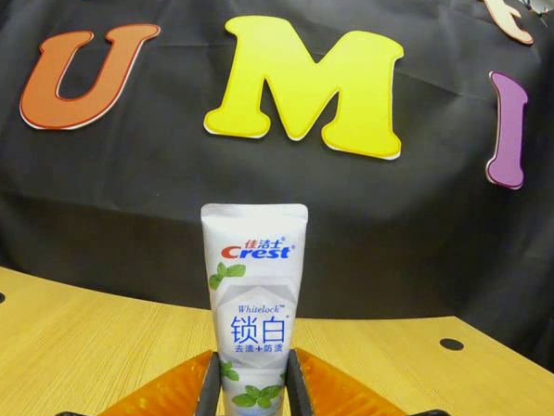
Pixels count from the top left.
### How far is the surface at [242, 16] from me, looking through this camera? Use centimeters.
Depth: 45.3 centimeters.

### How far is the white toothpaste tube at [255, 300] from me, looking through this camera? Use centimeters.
Depth: 10.7 centimeters.

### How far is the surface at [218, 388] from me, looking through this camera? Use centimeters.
Depth: 10.3 centimeters.

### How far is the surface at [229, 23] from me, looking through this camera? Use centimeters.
Depth: 44.9 centimeters.

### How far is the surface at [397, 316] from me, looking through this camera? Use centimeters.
Depth: 51.2 centimeters.

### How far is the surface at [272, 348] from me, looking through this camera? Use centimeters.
Depth: 11.3 centimeters.

